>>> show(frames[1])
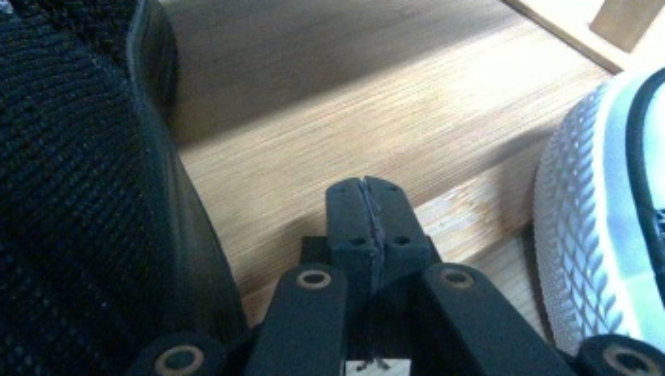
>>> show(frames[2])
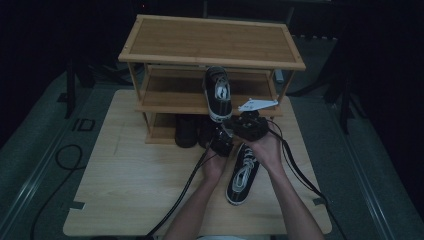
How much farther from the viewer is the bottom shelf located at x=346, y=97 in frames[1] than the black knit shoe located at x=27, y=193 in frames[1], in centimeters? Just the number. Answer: 8.9
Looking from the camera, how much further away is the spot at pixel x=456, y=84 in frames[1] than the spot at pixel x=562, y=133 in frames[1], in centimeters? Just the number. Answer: 4.7
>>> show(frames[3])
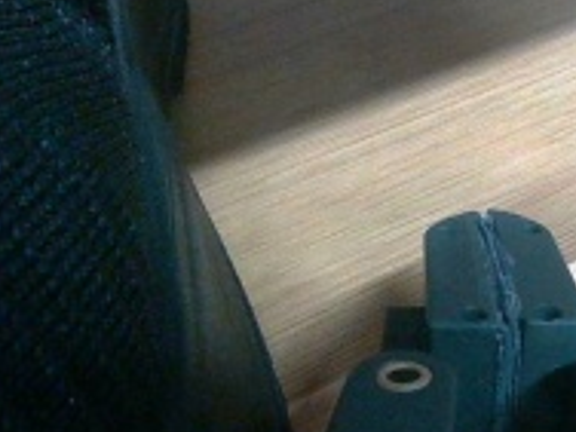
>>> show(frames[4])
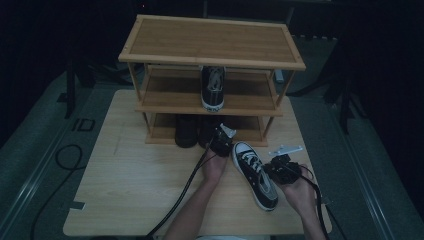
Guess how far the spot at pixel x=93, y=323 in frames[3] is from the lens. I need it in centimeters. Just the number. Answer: 8.3
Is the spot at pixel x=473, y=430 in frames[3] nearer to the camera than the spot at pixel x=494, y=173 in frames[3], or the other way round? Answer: spot at pixel x=473, y=430 in frames[3]
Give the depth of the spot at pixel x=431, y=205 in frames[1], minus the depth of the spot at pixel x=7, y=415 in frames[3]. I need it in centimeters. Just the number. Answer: 4.7
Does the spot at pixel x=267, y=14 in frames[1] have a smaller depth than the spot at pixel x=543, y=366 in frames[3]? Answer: No
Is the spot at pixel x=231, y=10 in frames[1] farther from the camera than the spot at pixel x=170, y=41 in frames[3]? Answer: Yes
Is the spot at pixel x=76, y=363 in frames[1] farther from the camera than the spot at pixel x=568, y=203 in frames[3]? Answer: No
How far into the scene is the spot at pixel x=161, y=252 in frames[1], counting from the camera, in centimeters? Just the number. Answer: 8.2
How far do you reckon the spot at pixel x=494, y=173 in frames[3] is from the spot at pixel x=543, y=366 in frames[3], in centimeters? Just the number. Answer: 6.8
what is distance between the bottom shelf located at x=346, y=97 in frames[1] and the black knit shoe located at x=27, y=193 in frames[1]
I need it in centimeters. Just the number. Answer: 11.0
